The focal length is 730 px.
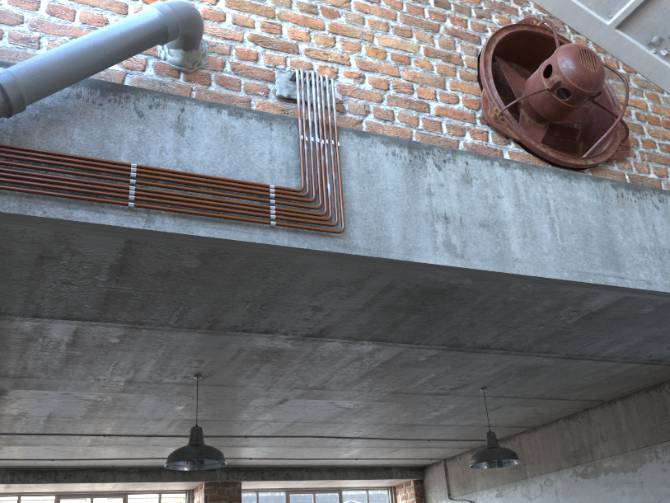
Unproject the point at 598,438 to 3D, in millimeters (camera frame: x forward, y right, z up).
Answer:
(8511, 3070, -2171)

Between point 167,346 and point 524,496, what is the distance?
603 centimetres

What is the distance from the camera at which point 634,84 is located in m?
4.74

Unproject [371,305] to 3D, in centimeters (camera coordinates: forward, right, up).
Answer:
(376, 19, -28)

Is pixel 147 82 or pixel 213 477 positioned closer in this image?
pixel 147 82

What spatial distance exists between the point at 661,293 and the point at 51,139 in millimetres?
3089

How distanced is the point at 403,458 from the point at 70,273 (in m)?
8.81

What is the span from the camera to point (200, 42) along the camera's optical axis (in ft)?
11.3

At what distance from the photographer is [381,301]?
3.71m

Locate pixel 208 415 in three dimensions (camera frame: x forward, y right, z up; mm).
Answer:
(7764, -1325, -1719)

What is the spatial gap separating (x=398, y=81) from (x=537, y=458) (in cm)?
702

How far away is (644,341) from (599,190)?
1.26 m

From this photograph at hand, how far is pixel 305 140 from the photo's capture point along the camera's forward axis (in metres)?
3.29

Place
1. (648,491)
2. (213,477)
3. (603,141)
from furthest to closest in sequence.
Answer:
1. (213,477)
2. (648,491)
3. (603,141)

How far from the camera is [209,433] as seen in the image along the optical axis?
859cm

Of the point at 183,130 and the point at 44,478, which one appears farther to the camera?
the point at 44,478

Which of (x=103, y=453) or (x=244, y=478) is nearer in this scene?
(x=103, y=453)

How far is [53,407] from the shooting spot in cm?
706

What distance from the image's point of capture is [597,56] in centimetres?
407

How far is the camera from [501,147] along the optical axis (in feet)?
13.1

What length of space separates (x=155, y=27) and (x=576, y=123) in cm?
272

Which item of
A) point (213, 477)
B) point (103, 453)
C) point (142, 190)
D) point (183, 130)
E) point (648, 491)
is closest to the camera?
point (142, 190)

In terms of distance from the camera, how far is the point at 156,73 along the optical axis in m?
3.29
